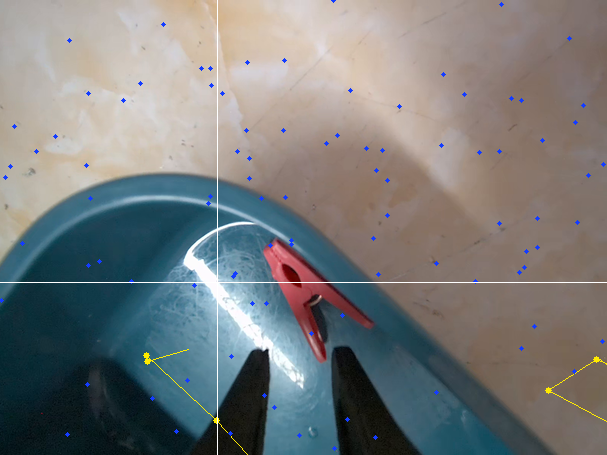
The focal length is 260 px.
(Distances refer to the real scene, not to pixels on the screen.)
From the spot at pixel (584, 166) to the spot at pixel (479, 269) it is 0.06 m.
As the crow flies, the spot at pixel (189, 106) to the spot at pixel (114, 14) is 0.05 m.
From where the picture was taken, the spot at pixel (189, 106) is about 0.11 m away.
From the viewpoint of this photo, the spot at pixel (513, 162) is 0.11 m away.
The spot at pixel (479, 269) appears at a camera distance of 0.12 m.
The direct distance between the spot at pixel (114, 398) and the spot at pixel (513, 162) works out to 0.22 m.
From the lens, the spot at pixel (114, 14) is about 0.11 m away.
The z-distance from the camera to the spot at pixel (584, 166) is 0.11 m.
